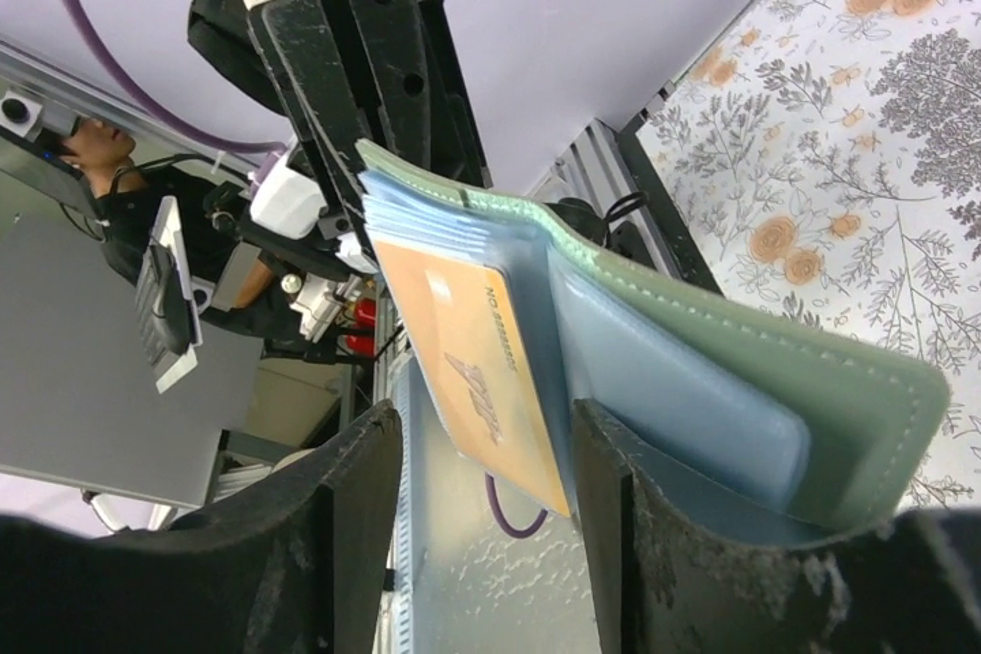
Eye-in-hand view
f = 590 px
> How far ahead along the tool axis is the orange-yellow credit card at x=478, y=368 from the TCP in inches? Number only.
0.4
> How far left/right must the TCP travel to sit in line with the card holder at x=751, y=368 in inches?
right: 1.7
